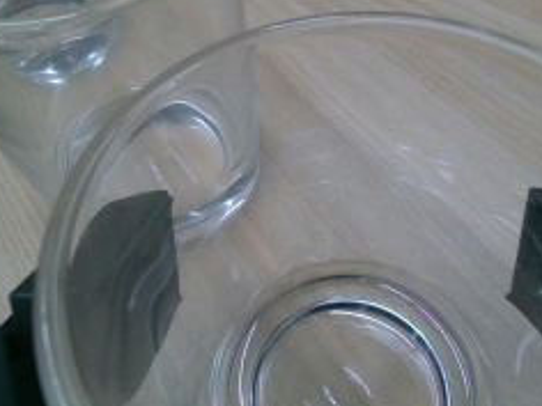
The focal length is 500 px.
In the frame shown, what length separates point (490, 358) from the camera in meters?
0.108

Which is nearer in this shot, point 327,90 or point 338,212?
point 338,212

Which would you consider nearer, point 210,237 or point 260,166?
point 210,237

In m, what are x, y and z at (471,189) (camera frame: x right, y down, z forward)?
(0.064, -0.004, 0.154)

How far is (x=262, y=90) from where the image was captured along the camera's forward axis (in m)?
0.186

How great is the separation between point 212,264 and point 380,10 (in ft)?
0.462

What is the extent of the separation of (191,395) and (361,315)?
5.1 centimetres

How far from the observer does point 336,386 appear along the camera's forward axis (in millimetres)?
126

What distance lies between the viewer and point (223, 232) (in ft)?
0.491

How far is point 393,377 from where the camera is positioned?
0.126 metres

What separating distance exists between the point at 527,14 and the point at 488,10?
16 millimetres

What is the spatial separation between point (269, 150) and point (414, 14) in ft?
0.308

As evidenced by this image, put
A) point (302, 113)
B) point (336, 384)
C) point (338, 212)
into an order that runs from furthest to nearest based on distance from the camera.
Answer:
point (302, 113)
point (338, 212)
point (336, 384)

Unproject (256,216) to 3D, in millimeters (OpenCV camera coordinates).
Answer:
(-4, 4, 157)

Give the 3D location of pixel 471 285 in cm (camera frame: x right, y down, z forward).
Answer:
(5.6, 2.3, 13.6)

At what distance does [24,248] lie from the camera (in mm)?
157

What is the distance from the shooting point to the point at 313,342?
5.24 inches

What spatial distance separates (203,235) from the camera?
0.146 m

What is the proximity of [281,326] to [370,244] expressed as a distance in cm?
3.6

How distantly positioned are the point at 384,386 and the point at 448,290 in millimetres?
33

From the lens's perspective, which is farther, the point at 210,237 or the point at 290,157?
the point at 290,157

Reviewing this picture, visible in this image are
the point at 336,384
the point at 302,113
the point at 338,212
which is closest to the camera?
the point at 336,384

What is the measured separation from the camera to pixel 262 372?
130 mm
